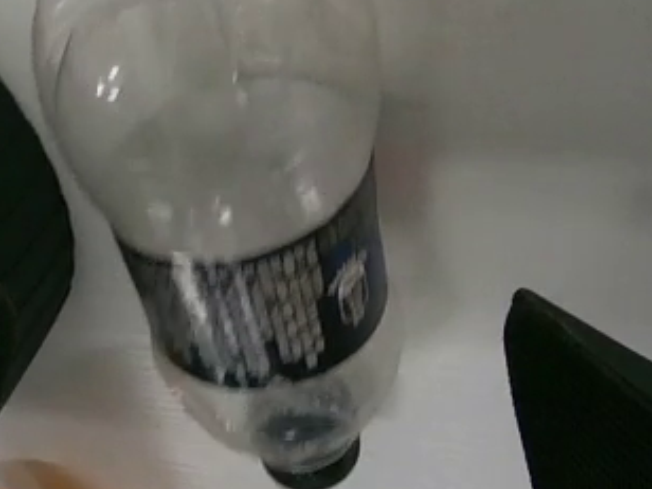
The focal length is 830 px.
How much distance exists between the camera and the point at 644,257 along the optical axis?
19.1 cm

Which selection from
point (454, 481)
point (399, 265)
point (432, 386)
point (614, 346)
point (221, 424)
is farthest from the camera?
point (454, 481)

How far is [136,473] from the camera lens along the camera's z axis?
1.133 feet

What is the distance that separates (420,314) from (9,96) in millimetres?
128

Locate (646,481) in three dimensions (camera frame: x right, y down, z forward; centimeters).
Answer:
(3.4, 2.5, 9.1)

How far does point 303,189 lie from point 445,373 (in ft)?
0.362

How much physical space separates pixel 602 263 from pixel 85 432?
22.7cm

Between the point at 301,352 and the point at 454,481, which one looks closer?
the point at 301,352

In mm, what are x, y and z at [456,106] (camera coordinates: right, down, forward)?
(28, -30, 181)

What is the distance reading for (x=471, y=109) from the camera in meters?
0.180

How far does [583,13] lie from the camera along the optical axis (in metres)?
0.158

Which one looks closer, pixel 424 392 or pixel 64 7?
pixel 64 7

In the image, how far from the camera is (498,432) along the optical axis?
25.1 cm

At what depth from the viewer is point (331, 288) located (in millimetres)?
165

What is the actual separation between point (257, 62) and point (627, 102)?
78 mm

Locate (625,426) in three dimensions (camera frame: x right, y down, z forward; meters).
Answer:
(0.034, 0.021, 0.097)

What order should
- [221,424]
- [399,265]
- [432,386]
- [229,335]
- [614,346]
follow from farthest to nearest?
[432,386]
[399,265]
[221,424]
[229,335]
[614,346]

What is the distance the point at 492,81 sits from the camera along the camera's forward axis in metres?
0.174

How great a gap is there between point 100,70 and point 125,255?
0.042m

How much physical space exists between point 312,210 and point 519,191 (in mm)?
61

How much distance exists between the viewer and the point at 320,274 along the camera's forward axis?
16.0 cm

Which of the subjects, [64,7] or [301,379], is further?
[301,379]

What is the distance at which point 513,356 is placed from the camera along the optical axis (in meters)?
0.145
